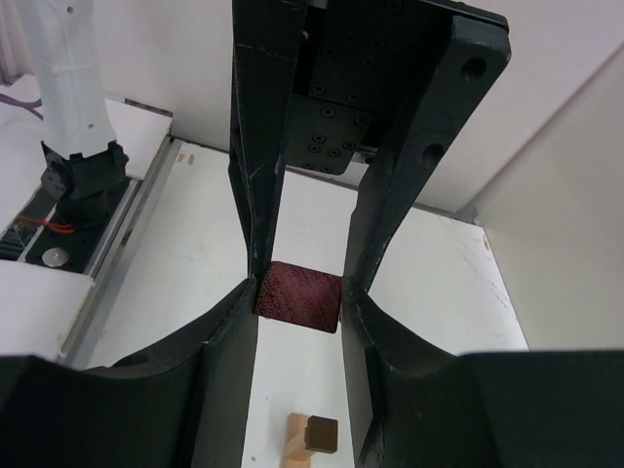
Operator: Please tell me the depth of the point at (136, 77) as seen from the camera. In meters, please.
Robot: 0.734 meters.
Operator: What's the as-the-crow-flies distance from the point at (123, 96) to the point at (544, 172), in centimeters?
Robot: 85.7 centimeters.
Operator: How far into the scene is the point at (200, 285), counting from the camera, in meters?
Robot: 0.561 meters.
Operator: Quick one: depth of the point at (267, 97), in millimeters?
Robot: 134 millimeters.
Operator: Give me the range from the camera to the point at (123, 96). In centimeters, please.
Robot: 76.3 centimeters.
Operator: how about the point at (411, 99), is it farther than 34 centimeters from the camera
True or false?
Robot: False.
